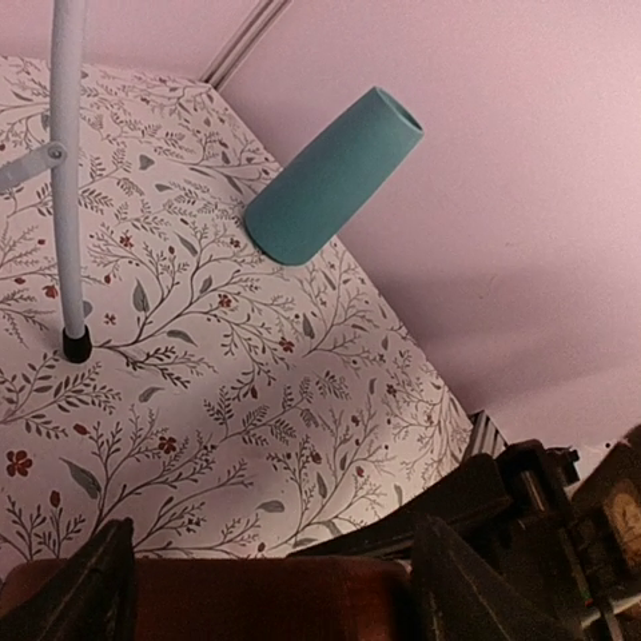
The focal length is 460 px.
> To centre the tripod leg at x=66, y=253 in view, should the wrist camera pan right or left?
left
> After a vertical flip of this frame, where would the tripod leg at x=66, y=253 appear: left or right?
left
